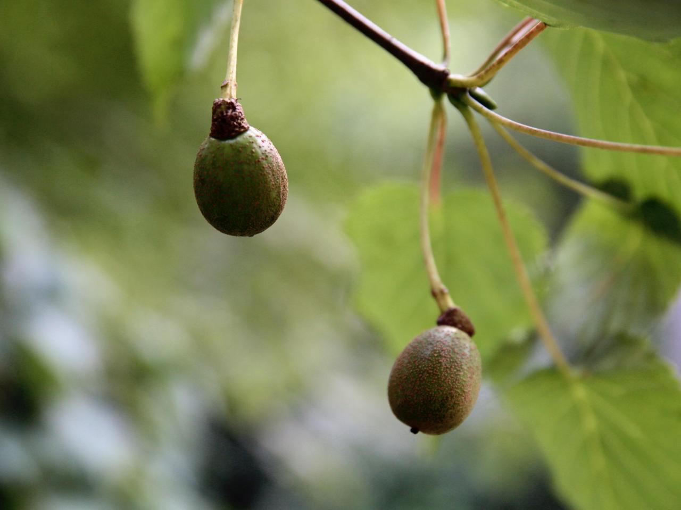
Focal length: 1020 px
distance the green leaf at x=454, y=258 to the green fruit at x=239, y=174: 17.1 cm
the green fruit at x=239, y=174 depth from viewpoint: 25.9 cm
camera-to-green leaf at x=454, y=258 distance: 41.2 cm
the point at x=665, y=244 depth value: 37.5 cm
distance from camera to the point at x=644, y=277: 39.0 cm
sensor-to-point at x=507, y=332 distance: 40.6 cm
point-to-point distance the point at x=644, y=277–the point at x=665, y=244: 2.0 cm
